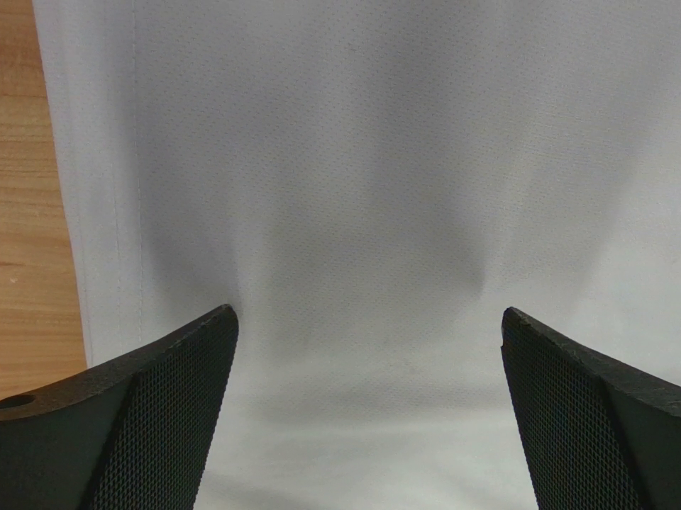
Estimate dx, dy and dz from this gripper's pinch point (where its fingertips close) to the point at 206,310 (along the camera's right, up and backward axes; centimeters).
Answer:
(-5.3, 0.2, -0.7)

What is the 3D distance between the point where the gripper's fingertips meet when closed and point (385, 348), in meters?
0.028

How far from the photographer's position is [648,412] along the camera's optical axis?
0.221 ft

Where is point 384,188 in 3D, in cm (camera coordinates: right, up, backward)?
(1.4, 2.0, -13.9)

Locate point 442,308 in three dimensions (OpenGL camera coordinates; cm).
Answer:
(3.7, -1.9, -16.4)

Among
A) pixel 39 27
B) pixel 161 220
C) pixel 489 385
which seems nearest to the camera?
pixel 39 27

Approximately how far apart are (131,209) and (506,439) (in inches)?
7.18

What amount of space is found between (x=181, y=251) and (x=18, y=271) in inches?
1.88

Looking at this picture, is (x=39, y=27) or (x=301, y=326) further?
(x=301, y=326)

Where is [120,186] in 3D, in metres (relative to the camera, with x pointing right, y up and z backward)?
(-0.061, 0.019, -0.132)

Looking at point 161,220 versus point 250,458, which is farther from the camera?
point 250,458

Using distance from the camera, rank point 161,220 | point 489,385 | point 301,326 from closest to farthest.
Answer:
point 161,220 → point 301,326 → point 489,385

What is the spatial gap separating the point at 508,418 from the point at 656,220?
0.103 metres

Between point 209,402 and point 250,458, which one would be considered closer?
point 209,402

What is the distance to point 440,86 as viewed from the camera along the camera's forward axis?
0.125 metres

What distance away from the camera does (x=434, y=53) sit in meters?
0.121

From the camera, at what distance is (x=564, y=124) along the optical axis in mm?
133

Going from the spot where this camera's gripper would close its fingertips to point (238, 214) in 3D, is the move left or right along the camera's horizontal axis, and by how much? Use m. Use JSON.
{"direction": "left", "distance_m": 0.039}

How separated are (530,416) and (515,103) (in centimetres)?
8.7

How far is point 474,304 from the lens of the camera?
0.164 meters

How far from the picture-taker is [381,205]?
5.57 inches

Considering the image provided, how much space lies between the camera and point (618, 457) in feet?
0.246

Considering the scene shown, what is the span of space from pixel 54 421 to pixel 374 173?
0.098 metres

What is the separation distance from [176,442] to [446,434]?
0.132 m

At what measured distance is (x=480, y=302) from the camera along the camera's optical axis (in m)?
0.164

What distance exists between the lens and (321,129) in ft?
0.421

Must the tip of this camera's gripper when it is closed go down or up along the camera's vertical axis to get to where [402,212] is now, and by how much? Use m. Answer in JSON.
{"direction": "up", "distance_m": 0.034}
